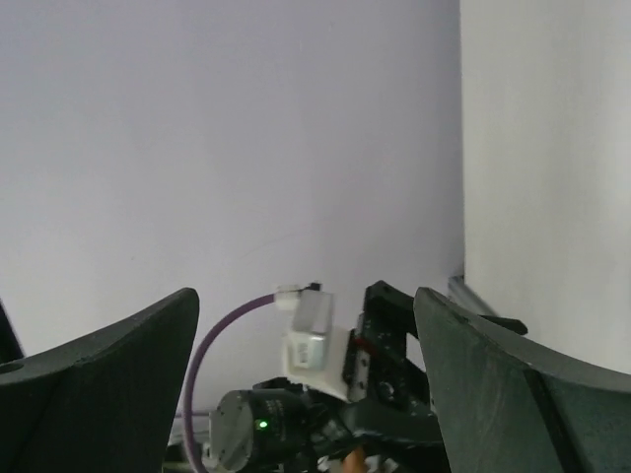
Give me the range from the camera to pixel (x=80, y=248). 76.6 centimetres
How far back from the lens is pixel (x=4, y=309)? 79.8 centimetres
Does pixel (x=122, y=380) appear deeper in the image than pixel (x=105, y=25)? No
